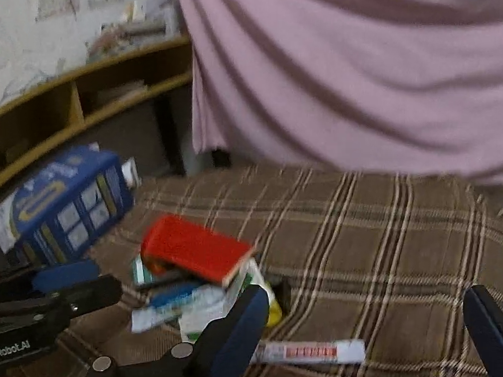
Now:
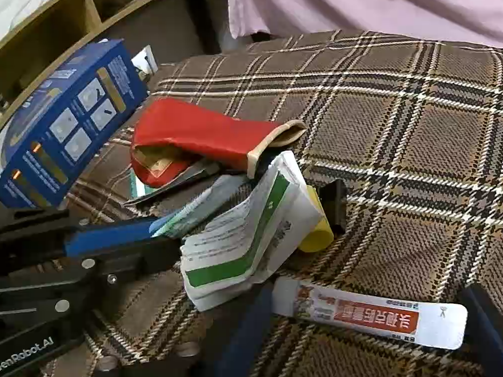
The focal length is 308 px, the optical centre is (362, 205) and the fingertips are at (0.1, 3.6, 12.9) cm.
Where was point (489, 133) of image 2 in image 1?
[385, 241]
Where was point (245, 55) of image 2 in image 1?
[213, 182]
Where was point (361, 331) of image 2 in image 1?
[301, 364]
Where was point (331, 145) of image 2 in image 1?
[279, 256]
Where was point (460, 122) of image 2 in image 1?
[366, 236]
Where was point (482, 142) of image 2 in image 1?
[380, 247]
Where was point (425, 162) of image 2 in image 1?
[342, 264]
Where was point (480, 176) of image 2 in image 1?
[378, 270]
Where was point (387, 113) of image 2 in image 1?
[317, 233]
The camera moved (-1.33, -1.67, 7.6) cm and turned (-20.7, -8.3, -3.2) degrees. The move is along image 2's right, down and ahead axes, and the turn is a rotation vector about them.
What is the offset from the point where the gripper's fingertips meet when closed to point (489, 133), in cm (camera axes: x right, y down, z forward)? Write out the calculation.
Same point in image 1: (385, 241)
Lens distortion: too large to triangulate
Estimated depth ~ 14.5 cm
Right of the camera ~ 6.5 cm
Down from the camera ~ -3.7 cm
Offset = (right, down, depth) - fingertips = (6.5, -3.7, 14.5) - (0.1, 3.6, 12.9) = (6.4, -7.3, 1.6) cm
Would the fingertips close on that exact spot? no
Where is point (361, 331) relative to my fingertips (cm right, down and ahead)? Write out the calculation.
Same point in image 1: (301, 364)
Lens distortion: too large to triangulate
Estimated depth ~ 10.6 cm
Right of the camera ~ 0.0 cm
Down from the camera ~ 4.6 cm
Offset = (right, down, depth) - fingertips = (0.0, 4.6, 10.6) - (0.1, 3.6, 12.9) = (-0.1, 1.0, -2.3) cm
Would the fingertips close on that exact spot? yes
